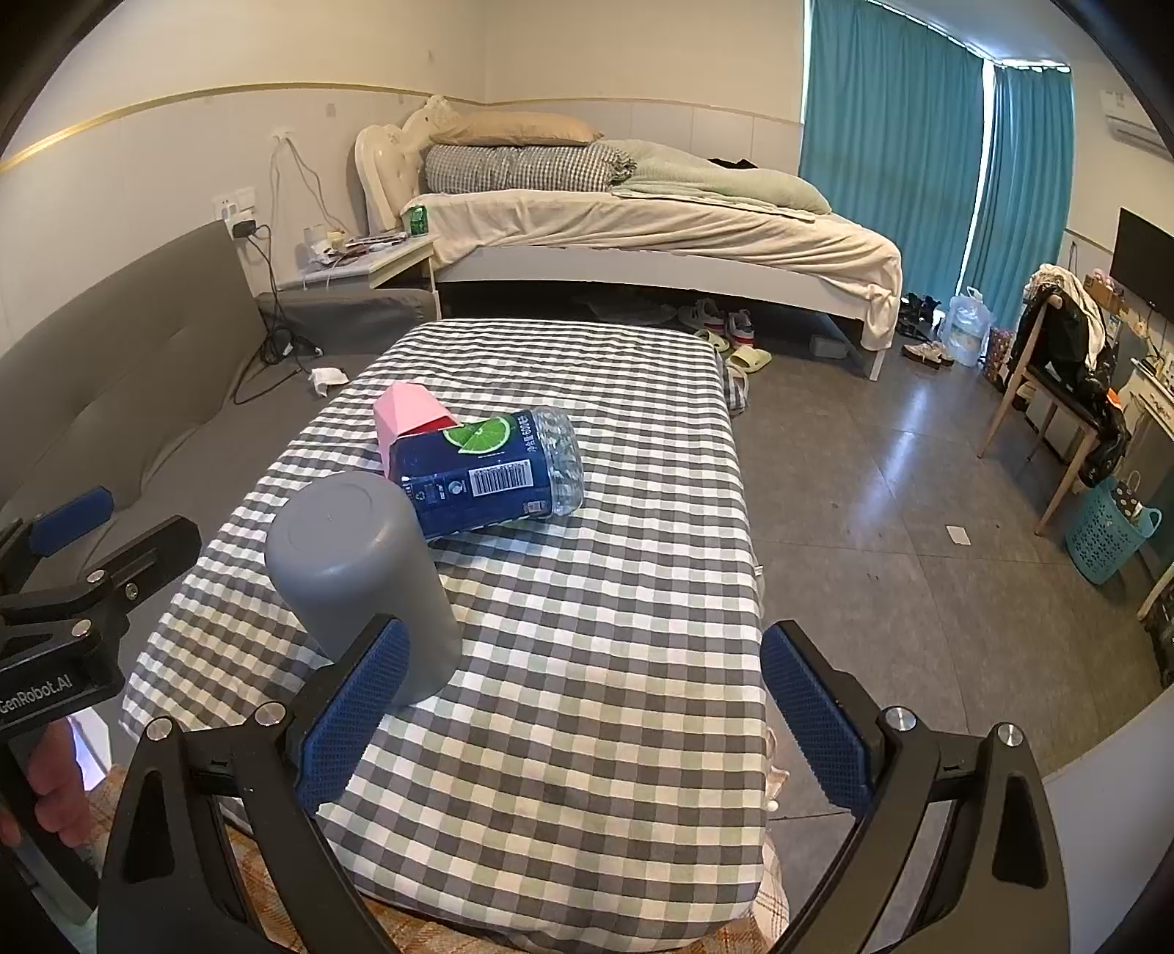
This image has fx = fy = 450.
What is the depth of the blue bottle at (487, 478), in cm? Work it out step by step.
Actual span ≈ 6.0 cm
Endpoints: (477, 421), (496, 522)
Apparent span = √((496 - 477)² + (522 - 421)²) = 103 px
Distance = focal length · actual span / apparent span = 450 · 6.0 / 103 = 26.2 cm
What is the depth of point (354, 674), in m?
0.079
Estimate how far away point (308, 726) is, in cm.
6.2
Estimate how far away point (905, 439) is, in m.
1.298
